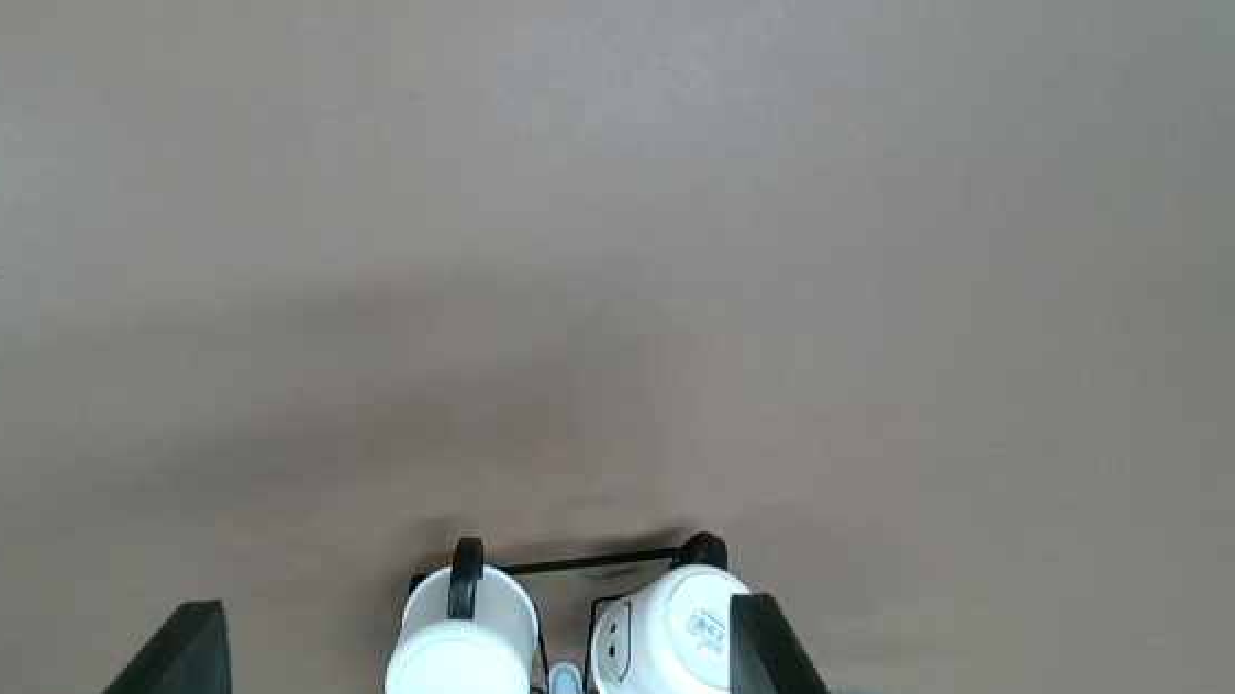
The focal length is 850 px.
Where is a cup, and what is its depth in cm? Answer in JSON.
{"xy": [460, 662], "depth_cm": 49.3}
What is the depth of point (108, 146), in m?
0.595
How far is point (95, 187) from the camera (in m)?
0.600
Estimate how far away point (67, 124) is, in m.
0.593
